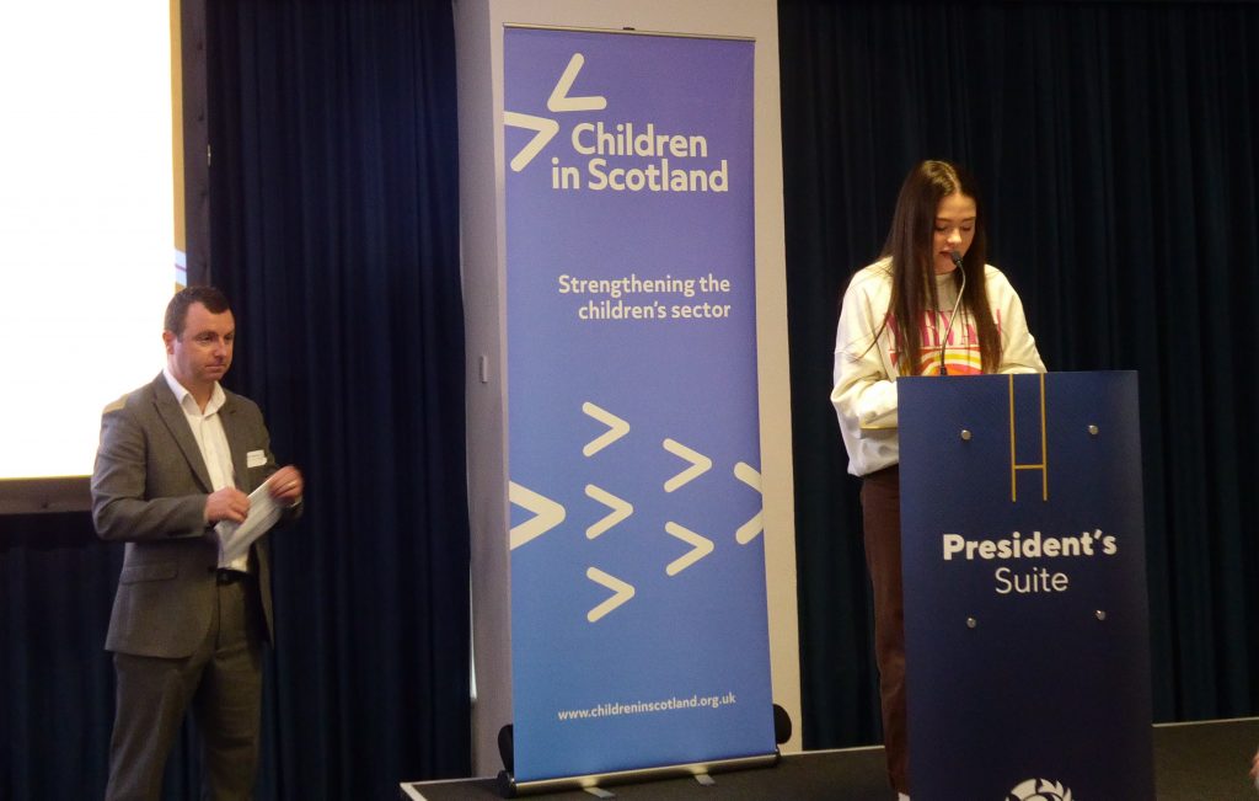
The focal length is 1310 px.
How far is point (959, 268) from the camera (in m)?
2.849
